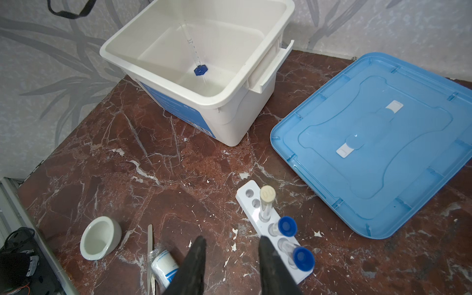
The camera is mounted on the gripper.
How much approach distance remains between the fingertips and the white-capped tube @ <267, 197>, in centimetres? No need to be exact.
6 cm
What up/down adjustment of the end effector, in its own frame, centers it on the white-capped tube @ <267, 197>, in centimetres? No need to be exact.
Down 2 cm
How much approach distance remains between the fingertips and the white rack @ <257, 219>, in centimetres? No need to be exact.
12 cm
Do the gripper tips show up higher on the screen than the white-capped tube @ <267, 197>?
No
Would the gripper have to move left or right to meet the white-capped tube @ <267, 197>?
Right
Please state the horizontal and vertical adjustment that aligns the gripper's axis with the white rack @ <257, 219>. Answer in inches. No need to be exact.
Right 2 in, then down 5 in
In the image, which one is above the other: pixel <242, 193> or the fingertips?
Pixel <242, 193>
